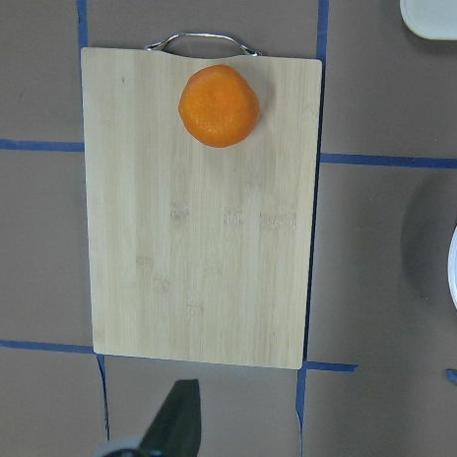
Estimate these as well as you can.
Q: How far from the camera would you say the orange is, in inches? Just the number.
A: 15.6
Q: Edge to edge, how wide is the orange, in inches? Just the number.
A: 2.7
